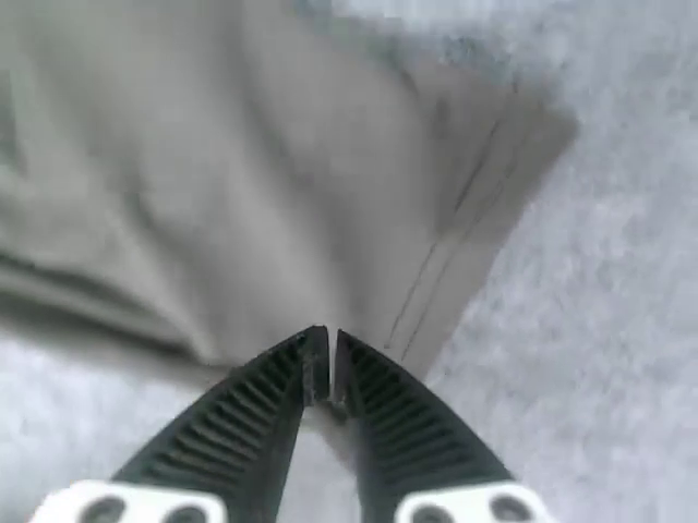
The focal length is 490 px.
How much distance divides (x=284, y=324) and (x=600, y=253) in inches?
4.56

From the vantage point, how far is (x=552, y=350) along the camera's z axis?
18.8 centimetres

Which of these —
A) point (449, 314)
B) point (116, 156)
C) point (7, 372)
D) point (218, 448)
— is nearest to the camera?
point (218, 448)

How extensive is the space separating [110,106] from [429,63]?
0.098m

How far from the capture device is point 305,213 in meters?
0.167

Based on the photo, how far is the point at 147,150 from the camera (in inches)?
6.29

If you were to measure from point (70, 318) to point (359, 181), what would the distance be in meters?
0.129

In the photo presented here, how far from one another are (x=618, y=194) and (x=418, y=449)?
0.112 meters

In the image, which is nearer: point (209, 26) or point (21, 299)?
point (209, 26)

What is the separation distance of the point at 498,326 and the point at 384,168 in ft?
0.245

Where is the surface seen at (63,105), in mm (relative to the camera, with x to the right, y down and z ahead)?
(-93, -49, 154)

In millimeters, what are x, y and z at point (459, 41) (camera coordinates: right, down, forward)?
(28, -62, 138)

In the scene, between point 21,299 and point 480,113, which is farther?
point 21,299

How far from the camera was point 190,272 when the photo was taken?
18.1 centimetres

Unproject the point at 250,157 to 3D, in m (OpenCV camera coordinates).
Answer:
(-0.035, -0.034, 0.159)

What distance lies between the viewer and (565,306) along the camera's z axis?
178mm

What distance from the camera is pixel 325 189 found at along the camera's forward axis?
163 mm

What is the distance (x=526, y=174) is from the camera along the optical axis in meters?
0.155

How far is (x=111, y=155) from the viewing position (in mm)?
161

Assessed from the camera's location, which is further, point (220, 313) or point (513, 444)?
point (513, 444)

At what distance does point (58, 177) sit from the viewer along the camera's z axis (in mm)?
166

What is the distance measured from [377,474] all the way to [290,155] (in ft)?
0.344

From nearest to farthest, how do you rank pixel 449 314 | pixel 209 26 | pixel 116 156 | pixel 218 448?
pixel 218 448 → pixel 209 26 → pixel 116 156 → pixel 449 314
